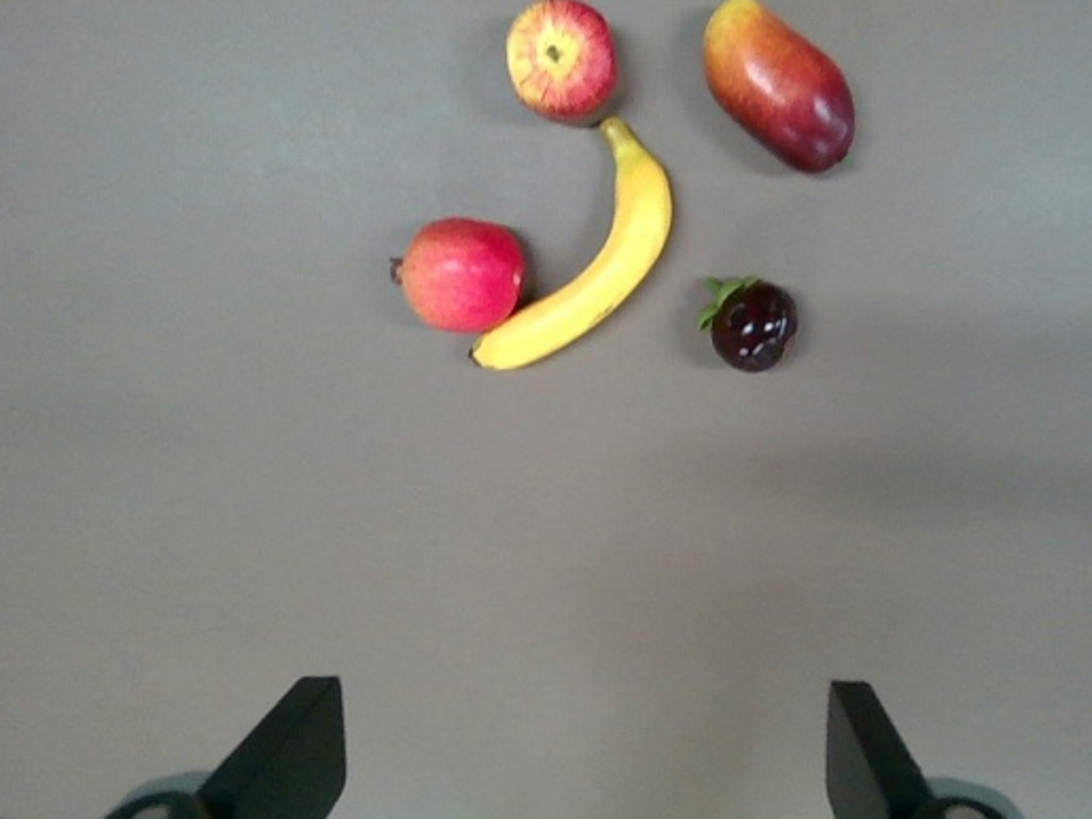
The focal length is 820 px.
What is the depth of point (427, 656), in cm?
65.4
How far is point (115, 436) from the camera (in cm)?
61.8
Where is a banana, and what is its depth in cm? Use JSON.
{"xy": [571, 312], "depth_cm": 55.4}
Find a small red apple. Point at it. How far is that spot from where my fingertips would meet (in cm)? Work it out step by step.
Where the fingertips would meet: pixel (584, 723), depth ~ 16.4 cm
Small red apple: pixel (560, 51), depth ~ 49.4 cm
Forward = object depth - fingertip depth = 49.4 - 16.4 = 33.0 cm
Right of the fingertips ~ -3.5 cm
Down from the fingertips ~ -27.9 cm
Distance = sqrt(forward**2 + right**2 + down**2) = sqrt(33.0**2 + (-3.5)**2 + (-27.9)**2) = 43.4 cm
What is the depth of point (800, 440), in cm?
60.8
